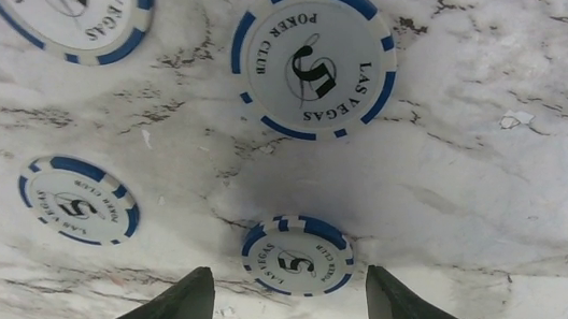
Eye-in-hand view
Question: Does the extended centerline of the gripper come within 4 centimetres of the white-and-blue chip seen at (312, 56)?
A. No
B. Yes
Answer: A

